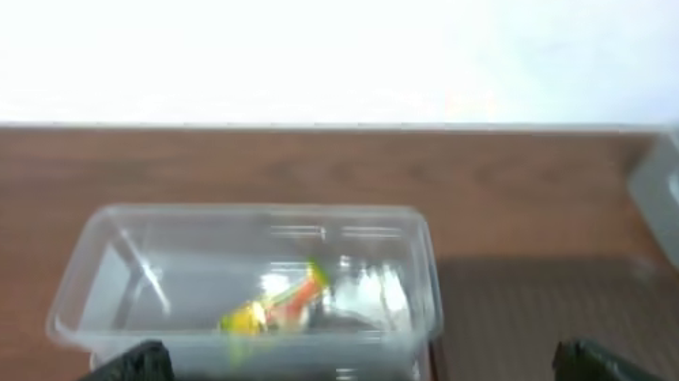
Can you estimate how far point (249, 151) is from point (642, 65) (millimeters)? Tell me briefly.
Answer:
Around 576 mm, point to point.
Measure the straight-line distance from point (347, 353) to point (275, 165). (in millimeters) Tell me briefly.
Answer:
321 mm
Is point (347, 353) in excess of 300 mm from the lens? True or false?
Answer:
true
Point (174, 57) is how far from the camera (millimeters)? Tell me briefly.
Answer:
Roughly 592 mm.
